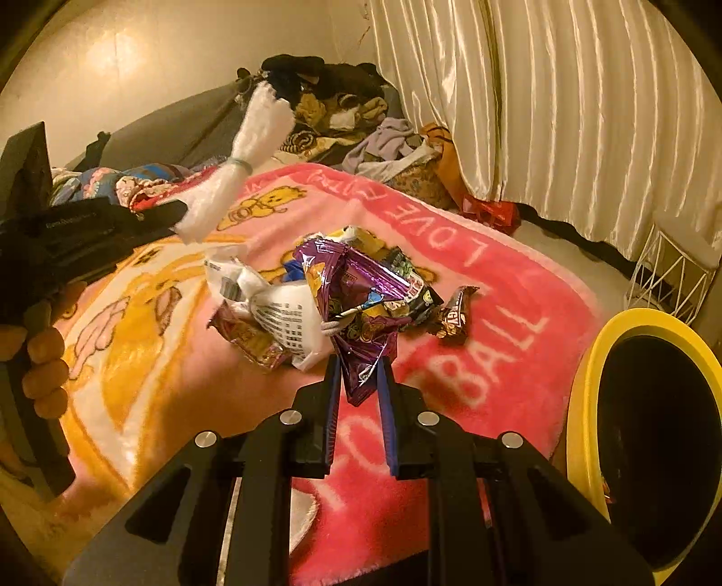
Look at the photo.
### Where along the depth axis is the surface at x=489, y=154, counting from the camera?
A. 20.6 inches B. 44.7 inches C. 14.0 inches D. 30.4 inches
B

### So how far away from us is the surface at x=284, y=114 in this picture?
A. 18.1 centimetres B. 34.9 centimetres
A

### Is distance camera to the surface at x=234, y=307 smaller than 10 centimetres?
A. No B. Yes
A

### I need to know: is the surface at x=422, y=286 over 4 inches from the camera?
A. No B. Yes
B

